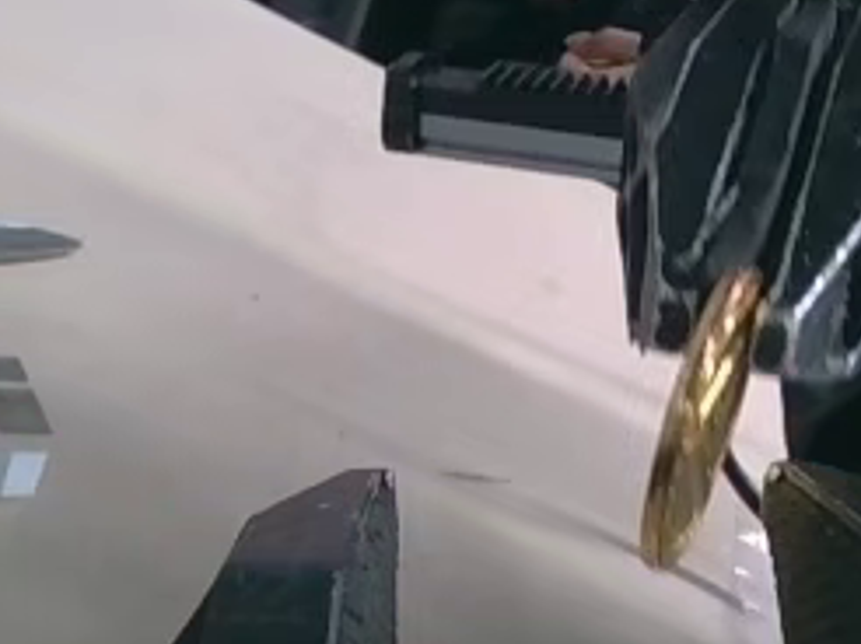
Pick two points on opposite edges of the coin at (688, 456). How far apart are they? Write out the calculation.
Physical size ~ 2.4 cm
Opposite edges: (654, 566), (746, 272)
Size in pixels = sqrt((746 - 654)**2 + (566 - 272)**2) = 308 px
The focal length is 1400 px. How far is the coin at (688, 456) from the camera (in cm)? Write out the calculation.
Depth = focal length * physical size / size in pixels = 1400 * 2.4 / 308 = 10.9 cm
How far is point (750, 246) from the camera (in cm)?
11.5
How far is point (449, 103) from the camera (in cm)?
19.3
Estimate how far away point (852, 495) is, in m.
0.09
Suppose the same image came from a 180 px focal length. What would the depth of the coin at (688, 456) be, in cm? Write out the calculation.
Depth = focal length * physical size / size in pixels = 180 * 2.4 / 308 = 1.4 cm
